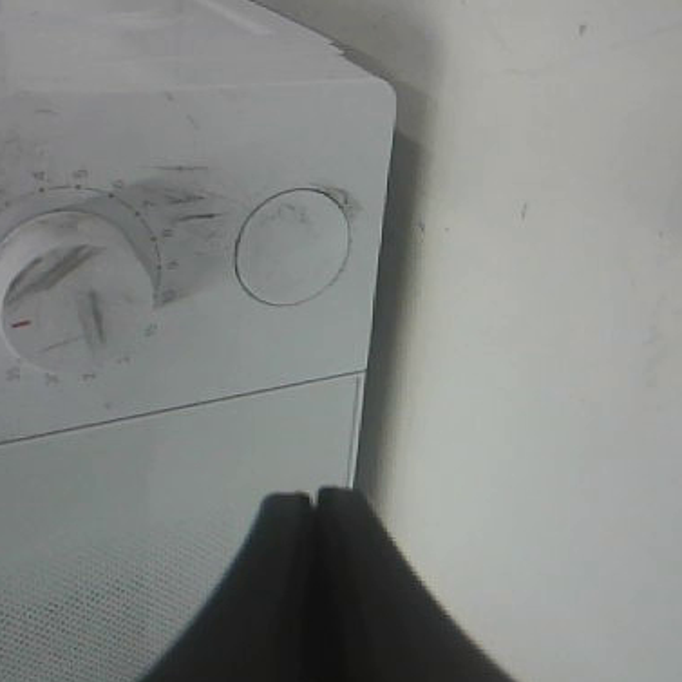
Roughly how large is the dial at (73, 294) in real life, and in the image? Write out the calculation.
True size ≈ 3.9 cm
Endpoints: (40, 217), (103, 365)
Apparent size = √((103 - 40)² + (365 - 217)²) = 161 px
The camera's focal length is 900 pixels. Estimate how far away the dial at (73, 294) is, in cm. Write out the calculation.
Depth = focal length · true size / apparent size = 900 · 3.9 / 161 = 21.8 cm
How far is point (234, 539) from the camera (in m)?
0.296
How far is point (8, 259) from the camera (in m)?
0.210
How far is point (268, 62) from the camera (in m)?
0.249
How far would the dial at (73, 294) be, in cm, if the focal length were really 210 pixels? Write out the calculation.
Depth = focal length · true size / apparent size = 210 · 3.9 / 161 = 5.1 cm
